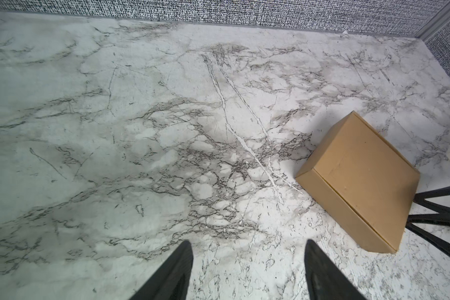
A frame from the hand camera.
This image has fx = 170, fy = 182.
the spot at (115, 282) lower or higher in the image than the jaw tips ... Lower
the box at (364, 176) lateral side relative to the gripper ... Right
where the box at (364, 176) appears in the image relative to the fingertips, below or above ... Above
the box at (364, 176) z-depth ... 0.245 metres
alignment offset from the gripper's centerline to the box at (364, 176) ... Right by 0.173 metres, down by 0.052 metres
